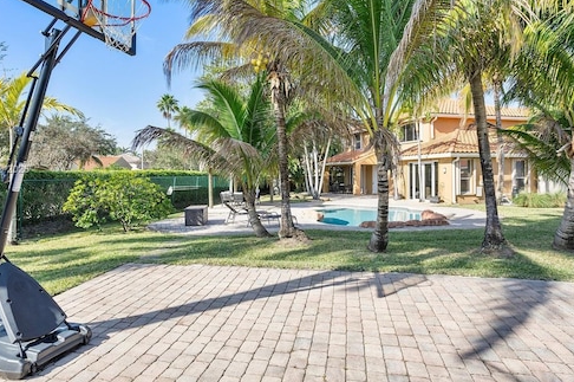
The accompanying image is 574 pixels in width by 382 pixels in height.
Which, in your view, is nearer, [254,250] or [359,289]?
[359,289]

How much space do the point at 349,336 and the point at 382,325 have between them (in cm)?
52

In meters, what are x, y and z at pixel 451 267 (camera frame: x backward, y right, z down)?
(-7.19, 2.96, 1.37)

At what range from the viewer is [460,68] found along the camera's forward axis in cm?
800

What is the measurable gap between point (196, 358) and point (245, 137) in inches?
303

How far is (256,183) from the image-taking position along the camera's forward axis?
10625 mm

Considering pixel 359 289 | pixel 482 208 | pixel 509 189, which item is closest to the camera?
pixel 359 289

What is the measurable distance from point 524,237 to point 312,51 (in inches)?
316

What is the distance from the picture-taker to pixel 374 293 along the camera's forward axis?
223 inches

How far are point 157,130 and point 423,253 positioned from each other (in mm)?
7148

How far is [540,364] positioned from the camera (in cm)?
370

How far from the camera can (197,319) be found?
4550 mm

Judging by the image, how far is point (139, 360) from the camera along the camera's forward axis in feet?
11.6

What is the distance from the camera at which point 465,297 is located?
559 centimetres

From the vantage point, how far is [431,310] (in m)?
5.03

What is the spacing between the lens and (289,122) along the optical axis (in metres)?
10.1

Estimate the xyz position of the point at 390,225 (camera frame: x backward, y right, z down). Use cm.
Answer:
(-1301, 341, 111)

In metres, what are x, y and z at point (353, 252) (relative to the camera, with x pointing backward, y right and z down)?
(-8.43, 1.42, 1.32)

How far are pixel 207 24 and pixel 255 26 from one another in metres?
3.23

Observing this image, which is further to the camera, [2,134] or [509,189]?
[509,189]

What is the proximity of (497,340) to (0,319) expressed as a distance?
5.20 metres

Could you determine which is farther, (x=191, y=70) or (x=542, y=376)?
(x=191, y=70)

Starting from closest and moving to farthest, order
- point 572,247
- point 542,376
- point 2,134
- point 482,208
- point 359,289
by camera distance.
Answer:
point 542,376 < point 359,289 < point 572,247 < point 2,134 < point 482,208
